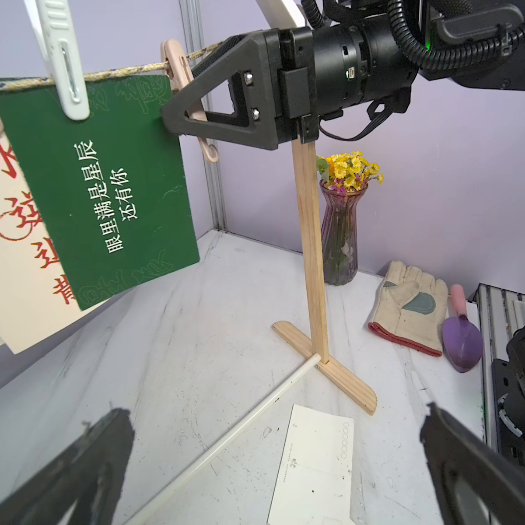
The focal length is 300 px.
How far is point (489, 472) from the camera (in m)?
0.070
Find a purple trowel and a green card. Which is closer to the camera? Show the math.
Purple trowel: pixel (462, 336), depth ≈ 53.3 cm
Green card: pixel (103, 166), depth ≈ 19.4 cm
Comparison: 19.4 < 53.3
Answer: green card
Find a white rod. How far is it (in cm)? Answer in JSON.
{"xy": [211, 453], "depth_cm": 40.3}
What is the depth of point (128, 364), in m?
0.521
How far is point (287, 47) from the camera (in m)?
0.188
